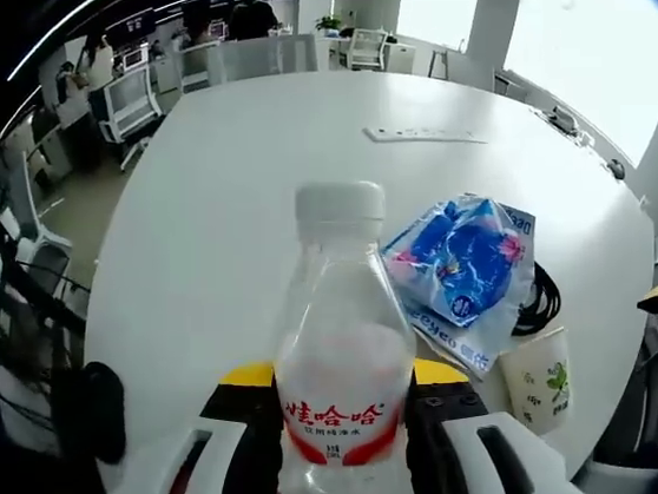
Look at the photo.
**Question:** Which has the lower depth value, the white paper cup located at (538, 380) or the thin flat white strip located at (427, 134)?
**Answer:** white paper cup

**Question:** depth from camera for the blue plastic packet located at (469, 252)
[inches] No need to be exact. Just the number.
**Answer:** 8

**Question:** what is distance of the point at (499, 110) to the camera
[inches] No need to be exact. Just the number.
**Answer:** 27

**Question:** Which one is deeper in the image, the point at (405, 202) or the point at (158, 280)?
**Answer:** point at (405, 202)

